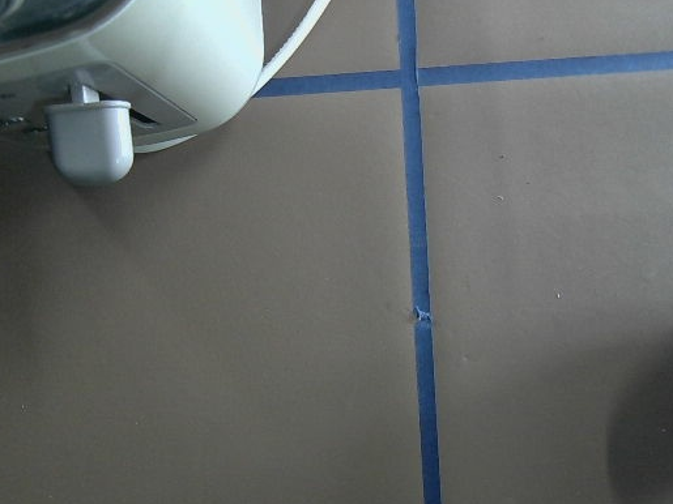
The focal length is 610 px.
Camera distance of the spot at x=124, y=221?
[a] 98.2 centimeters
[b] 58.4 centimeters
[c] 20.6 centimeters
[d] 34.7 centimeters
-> d
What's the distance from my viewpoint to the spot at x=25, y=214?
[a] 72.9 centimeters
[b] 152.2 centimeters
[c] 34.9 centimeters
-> c
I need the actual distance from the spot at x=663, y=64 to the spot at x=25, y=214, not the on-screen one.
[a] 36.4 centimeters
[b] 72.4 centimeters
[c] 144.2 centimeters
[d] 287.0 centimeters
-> a
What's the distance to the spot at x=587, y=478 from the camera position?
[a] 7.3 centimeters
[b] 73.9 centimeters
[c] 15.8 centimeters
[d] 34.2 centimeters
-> d
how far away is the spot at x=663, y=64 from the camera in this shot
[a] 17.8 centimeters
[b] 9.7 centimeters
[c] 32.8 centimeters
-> c
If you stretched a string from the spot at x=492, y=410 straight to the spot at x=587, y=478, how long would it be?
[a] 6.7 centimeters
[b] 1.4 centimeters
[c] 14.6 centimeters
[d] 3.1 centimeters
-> a
